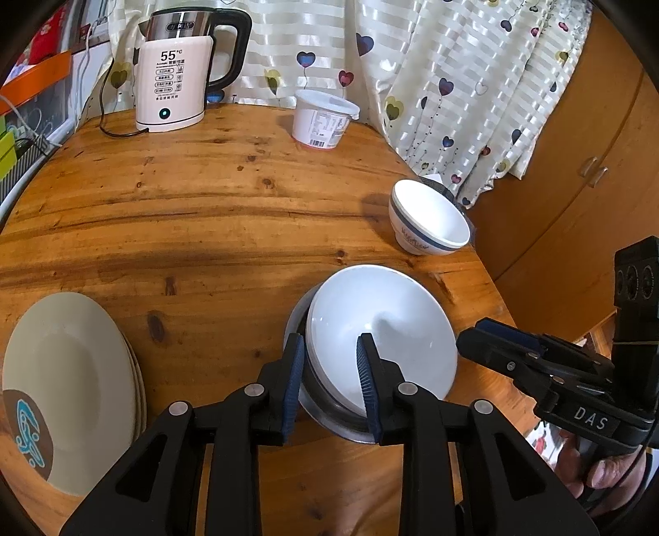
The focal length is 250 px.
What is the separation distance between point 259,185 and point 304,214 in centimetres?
7.3

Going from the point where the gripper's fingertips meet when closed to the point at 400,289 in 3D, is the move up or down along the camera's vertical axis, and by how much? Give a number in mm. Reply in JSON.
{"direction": "up", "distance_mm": 25}

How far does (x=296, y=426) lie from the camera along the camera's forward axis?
157 millimetres

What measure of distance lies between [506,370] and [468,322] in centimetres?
17.9

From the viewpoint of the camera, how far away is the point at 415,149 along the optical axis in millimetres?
791

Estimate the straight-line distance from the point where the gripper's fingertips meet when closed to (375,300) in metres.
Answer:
0.060

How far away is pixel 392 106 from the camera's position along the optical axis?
0.604 metres

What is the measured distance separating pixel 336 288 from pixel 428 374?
8.7 centimetres

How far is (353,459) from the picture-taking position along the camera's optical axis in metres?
0.152

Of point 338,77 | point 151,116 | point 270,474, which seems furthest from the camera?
point 338,77

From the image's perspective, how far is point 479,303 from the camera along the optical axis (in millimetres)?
300

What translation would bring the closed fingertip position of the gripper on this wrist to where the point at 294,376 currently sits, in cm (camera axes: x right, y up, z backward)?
(-1.3, -0.5, 3.7)

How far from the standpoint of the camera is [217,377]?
6.32 inches

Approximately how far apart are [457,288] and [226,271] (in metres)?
0.277

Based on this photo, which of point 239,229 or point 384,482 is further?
point 239,229

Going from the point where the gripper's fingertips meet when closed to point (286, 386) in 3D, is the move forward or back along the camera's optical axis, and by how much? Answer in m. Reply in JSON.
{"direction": "back", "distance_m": 0.048}

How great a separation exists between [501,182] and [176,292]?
110.2 centimetres

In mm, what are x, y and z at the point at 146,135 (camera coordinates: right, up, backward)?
(-313, 244, -303)

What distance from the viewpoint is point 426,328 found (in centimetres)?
16.9

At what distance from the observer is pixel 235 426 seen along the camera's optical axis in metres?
0.060

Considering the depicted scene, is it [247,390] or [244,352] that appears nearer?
[247,390]

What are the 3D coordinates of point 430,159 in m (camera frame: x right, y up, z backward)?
(0.395, 0.449, -0.842)

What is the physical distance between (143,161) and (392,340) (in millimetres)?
386

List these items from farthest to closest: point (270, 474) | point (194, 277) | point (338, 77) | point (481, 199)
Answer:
point (481, 199) → point (338, 77) → point (194, 277) → point (270, 474)

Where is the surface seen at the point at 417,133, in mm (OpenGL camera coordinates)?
(310, 492, -734)

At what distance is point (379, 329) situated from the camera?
0.176 meters
